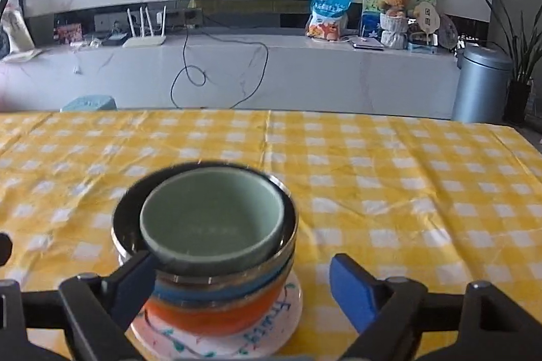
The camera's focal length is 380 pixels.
Is the pale green bowl near (211, 221) less than 15cm wide?
Answer: Yes
Direction in the image for moving the pale green bowl near (211, 221) to the small white dish near (168, 343)? Answer up or down.
Answer: Down
Move the small white dish near (168, 343), not the camera: which way, horizontally, gets it centred in the image?
Answer: Right
